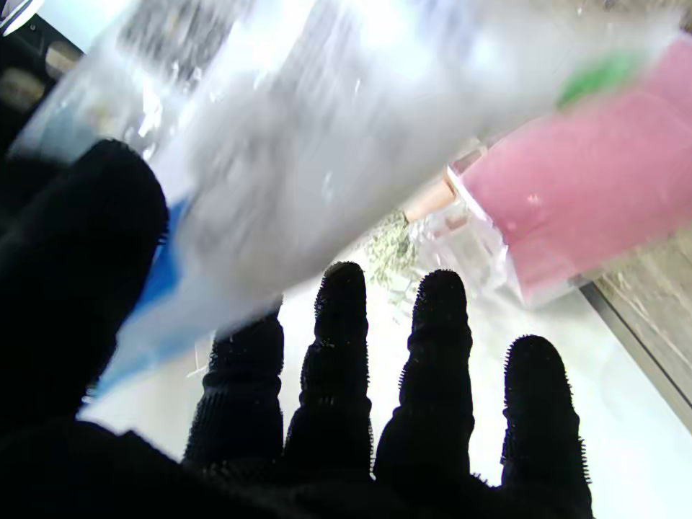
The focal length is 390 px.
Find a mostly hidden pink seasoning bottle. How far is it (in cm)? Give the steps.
Pixel: (602, 172)
Opposite edges: (595, 101), (669, 233)
Size in the image = sqrt((669 - 595)^2 + (233 - 101)^2) = 151 px
Actual size ≈ 6.2 cm
Distance = focal length * actual size / size in the image = 390 * 6.2 / 151 = 16.0 cm
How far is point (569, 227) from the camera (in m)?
0.156
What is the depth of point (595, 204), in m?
0.154
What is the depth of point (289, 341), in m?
0.753
